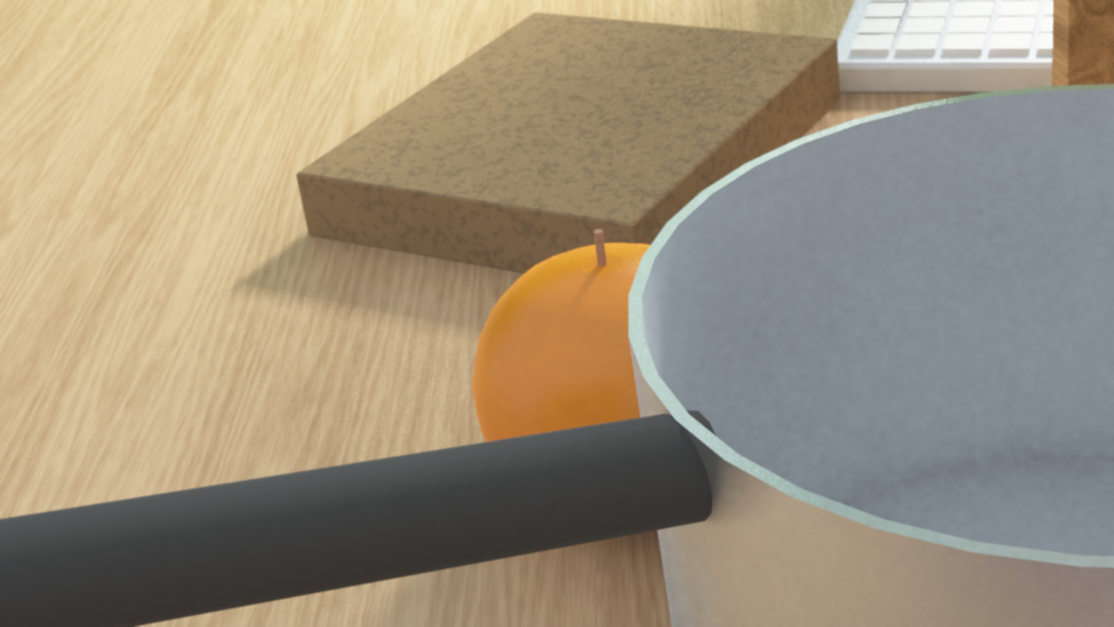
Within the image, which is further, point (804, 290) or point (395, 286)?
point (395, 286)

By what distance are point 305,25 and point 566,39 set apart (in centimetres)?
19.7

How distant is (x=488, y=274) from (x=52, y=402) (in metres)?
0.16

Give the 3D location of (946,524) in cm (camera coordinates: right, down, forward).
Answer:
(10.5, 5.7, 49.0)

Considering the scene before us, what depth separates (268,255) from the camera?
0.69 m

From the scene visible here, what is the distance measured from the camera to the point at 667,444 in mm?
341

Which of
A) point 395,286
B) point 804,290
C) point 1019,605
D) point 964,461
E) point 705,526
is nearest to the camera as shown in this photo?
point 1019,605

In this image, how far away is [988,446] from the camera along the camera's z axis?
1.669 ft

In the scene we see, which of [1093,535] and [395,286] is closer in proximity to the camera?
[1093,535]

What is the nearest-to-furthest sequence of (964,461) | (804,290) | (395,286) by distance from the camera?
1. (804,290)
2. (964,461)
3. (395,286)

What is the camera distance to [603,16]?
0.88 metres

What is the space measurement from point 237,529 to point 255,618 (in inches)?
7.71

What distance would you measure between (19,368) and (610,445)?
0.36 meters

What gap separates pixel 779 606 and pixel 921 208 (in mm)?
165

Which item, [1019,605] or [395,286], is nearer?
[1019,605]

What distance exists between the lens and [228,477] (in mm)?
562

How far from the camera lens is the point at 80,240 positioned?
0.73 metres

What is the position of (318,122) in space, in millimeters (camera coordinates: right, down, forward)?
(-106, -85, 808)

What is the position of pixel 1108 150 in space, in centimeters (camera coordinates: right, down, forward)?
(14.1, -4.2, 46.4)

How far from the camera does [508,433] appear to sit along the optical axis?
487mm

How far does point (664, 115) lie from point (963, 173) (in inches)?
9.44

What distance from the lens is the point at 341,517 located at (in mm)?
316

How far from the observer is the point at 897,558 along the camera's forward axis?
0.31 metres
